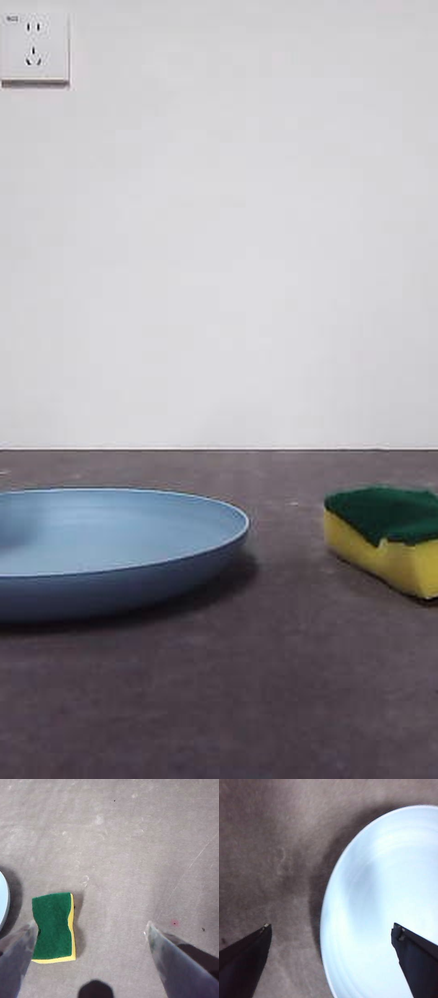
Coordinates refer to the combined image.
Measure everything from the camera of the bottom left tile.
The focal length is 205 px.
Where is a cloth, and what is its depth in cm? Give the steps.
Position in the image: (54, 927)
Opposite edges: (51, 894), (54, 962)
Span in the image = √((54 − 51)² + (962 − 894)²) = 68 px
Actual span ≈ 10.2 cm
Depth = focal length × actual span ÷ span in the image = 205 × 10.2 ÷ 68 = 30.8 cm
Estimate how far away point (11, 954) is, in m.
0.096
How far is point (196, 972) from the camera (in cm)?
8.3
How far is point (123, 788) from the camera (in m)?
0.436
